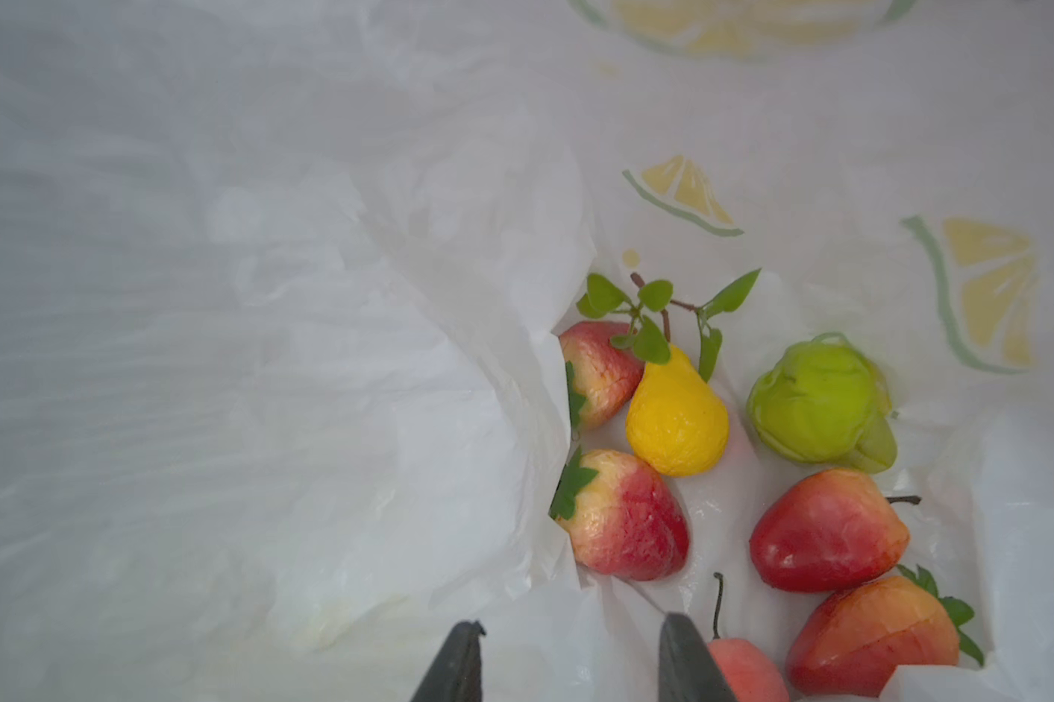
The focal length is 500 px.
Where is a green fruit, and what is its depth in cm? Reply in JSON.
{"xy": [811, 405], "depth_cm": 25.8}
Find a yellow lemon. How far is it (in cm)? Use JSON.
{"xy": [676, 419], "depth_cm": 25.6}
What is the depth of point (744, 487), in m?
0.278
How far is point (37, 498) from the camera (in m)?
0.240
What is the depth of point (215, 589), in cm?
23.5
